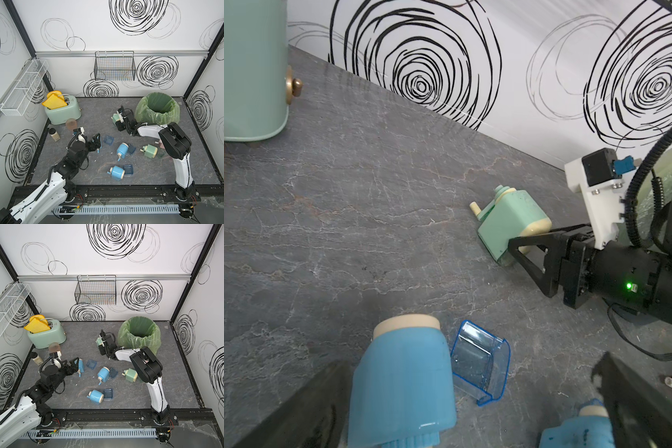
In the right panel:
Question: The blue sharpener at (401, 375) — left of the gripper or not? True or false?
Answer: True.

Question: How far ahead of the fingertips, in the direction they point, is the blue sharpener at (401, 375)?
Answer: 0.042 m or so.

